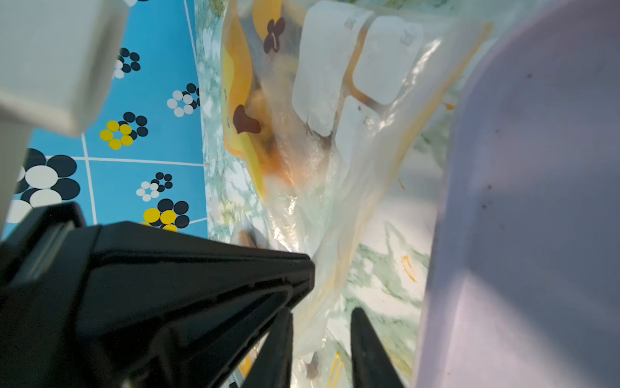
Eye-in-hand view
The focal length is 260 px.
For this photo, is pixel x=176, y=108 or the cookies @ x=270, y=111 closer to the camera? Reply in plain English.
The nearer one is the cookies @ x=270, y=111.
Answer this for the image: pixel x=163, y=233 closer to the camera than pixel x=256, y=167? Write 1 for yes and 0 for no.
1
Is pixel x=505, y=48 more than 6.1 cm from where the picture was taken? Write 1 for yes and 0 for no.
1
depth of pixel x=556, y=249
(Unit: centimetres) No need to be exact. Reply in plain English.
The camera is 8 cm from pixel x=556, y=249.
